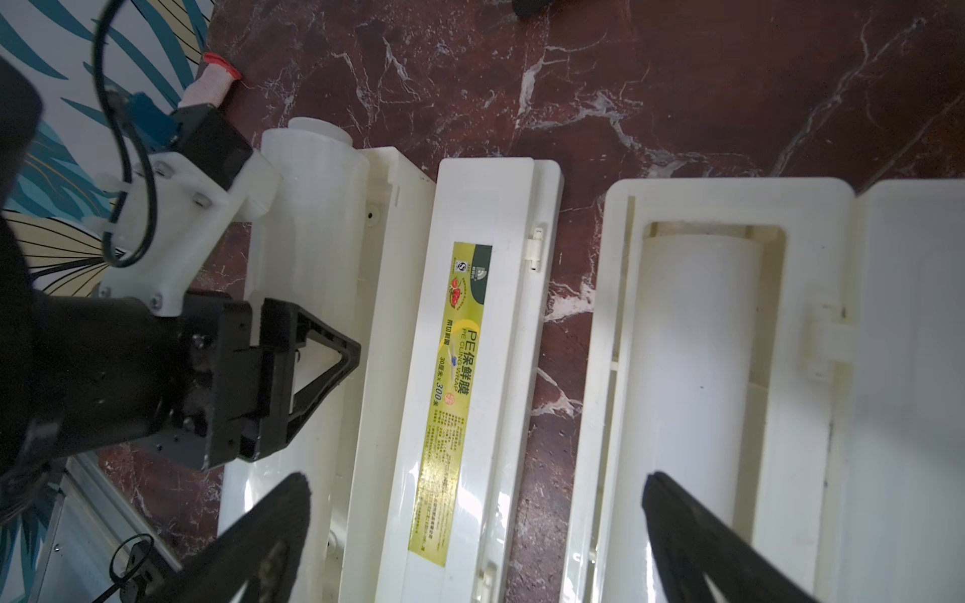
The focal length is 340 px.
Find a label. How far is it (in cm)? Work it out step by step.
Pixel: (460, 335)
Edge pixels: (429, 400), (469, 406)
Apparent size = √((469 − 429)² + (406 − 400)²) = 40 px
Actual size ≈ 3.0 cm
Depth = focal length × actual size ÷ apparent size = 340 × 3.0 ÷ 40 = 25.5 cm
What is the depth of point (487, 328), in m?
0.23
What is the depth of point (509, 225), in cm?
23.2
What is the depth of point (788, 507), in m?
0.13
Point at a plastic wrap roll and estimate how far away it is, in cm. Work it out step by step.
Pixel: (695, 310)
Edge pixels: (625, 414), (742, 426)
Apparent size = √((742 − 625)² + (426 − 414)²) = 118 px
Actual size ≈ 5.3 cm
Depth = focal length × actual size ÷ apparent size = 340 × 5.3 ÷ 118 = 15.3 cm
